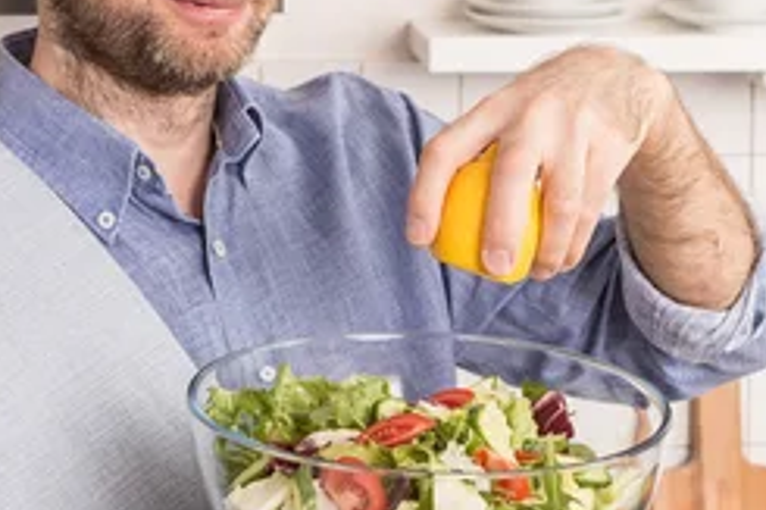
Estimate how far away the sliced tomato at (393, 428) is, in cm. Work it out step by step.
Endpoints: (363, 443), (432, 418)
Actual size ≈ 4.0 cm
Apparent size = √((432 − 363)² + (443 − 418)²) = 73 px
Focal length ≈ 2270 px
Distance = focal length × actual size ÷ apparent size = 2270 × 4.0 ÷ 73 = 124.4 cm
